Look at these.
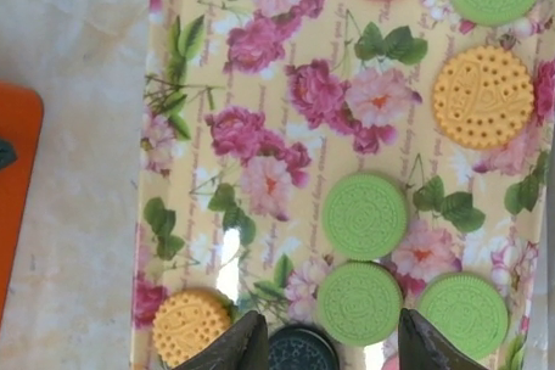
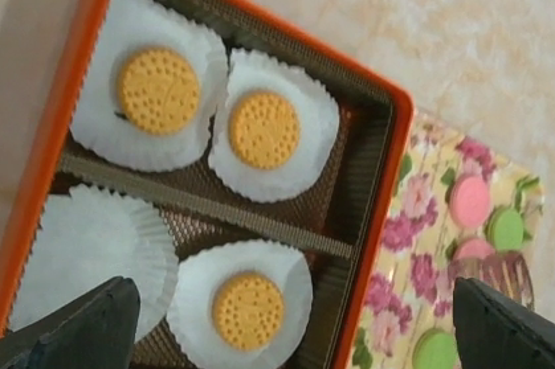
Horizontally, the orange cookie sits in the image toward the left.
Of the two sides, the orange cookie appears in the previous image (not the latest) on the right.
